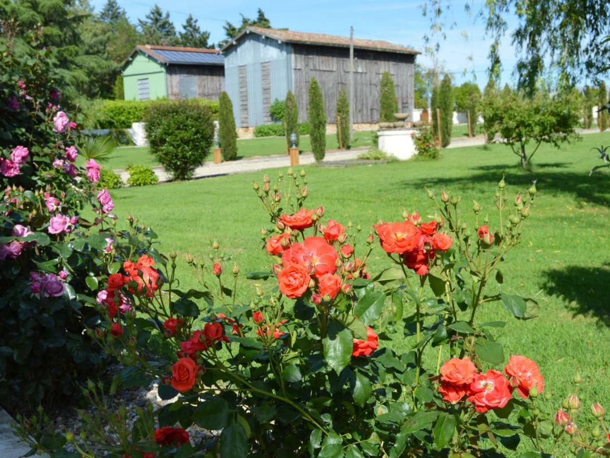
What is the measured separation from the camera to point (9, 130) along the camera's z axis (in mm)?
3587

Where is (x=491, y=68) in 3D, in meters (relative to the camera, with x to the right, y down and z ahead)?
(3.21, -2.76, 11.12)

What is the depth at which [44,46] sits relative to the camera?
15.2ft

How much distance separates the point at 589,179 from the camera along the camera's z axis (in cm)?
1306

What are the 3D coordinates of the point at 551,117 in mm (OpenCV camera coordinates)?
(5353, -2415, 14039)

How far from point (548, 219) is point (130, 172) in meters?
10.8

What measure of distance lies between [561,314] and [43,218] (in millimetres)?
3449

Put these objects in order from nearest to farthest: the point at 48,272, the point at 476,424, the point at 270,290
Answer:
the point at 476,424
the point at 48,272
the point at 270,290

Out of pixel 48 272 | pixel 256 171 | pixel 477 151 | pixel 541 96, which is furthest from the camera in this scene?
pixel 477 151

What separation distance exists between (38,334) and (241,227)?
217 inches

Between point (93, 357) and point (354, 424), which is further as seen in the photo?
point (93, 357)

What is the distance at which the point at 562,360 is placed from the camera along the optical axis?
3581 millimetres

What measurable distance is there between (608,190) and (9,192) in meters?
10.3

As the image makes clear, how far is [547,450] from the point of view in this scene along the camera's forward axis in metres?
2.60

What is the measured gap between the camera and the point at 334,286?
1.34 meters

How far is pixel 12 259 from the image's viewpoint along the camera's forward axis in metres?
2.84

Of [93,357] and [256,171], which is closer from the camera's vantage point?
[93,357]

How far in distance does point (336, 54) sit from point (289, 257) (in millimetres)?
37430

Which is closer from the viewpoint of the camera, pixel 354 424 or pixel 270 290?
pixel 354 424

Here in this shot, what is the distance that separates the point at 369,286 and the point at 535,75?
34.4 feet

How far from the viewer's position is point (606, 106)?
151 inches

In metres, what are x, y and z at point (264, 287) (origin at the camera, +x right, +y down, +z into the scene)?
(-0.31, 0.45, 4.98)

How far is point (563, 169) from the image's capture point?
1512cm
